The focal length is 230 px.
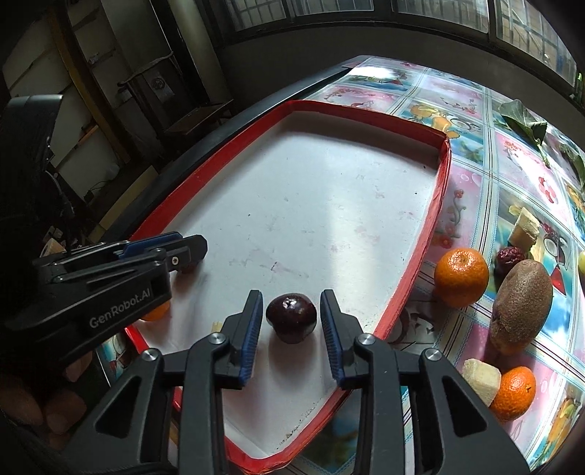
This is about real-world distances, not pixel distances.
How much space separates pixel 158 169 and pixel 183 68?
78.0 cm

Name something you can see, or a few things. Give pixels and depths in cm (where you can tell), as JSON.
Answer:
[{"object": "kiwi", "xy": [521, 305]}, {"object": "dark purple plum", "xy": [291, 317], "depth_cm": 10.4}, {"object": "red date", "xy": [509, 257]}, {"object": "red-rimmed white tray", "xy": [437, 204], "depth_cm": 12.2}]

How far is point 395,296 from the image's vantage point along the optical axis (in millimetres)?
117

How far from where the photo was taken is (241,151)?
22.9 cm

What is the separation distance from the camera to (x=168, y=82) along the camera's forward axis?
106.2 centimetres

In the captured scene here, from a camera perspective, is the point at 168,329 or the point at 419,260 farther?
the point at 168,329

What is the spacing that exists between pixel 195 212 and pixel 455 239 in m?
0.225

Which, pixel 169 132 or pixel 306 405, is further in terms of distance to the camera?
pixel 169 132

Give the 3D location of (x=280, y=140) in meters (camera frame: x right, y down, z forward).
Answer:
(-0.010, -0.115, 0.240)

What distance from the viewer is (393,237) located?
14.4 centimetres

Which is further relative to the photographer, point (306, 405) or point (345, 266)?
point (345, 266)

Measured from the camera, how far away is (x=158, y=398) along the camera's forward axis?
0.048m

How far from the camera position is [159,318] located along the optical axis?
0.146 m

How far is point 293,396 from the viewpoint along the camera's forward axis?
10.3cm

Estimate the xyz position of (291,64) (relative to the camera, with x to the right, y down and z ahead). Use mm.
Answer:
(13, -1148, 1137)

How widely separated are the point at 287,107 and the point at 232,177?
118 mm

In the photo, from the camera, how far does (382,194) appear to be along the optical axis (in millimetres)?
167

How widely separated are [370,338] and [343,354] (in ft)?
0.042
